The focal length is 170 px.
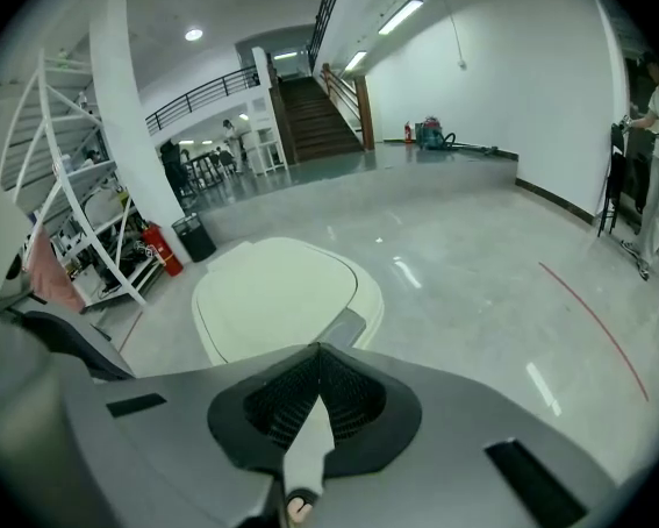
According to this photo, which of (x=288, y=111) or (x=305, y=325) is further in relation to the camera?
(x=288, y=111)

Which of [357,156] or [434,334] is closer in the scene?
[434,334]

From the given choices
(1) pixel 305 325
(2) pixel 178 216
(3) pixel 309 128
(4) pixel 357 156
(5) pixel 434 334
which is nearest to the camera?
(1) pixel 305 325

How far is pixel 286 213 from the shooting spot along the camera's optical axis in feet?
4.156

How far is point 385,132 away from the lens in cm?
396.5

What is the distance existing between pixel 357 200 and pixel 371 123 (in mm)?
2137

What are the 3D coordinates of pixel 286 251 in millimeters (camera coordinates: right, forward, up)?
(-71, 284, 20)

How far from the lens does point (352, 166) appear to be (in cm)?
144.4

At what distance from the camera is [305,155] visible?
2587mm

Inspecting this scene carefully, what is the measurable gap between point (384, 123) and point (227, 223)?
4.912 metres

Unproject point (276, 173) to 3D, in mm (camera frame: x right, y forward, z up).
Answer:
(-650, 1939, 1102)

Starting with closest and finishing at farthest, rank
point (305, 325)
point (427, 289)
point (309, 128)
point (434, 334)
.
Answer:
point (305, 325) < point (434, 334) < point (427, 289) < point (309, 128)

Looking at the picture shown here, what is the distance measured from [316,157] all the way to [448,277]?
270.5 centimetres

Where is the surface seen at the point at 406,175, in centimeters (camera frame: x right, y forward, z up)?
(61.7, 124.7, 70.6)

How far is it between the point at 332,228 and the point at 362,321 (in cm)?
103.6

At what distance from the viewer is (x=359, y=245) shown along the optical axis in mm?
947

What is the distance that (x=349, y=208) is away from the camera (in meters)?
1.326

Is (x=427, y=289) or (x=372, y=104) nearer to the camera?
(x=427, y=289)

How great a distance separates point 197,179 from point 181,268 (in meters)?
3.340

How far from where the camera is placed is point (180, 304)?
0.818m

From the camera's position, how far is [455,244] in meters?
0.814

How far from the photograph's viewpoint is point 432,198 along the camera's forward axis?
4.310 ft

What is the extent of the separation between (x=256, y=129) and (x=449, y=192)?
2.244 metres
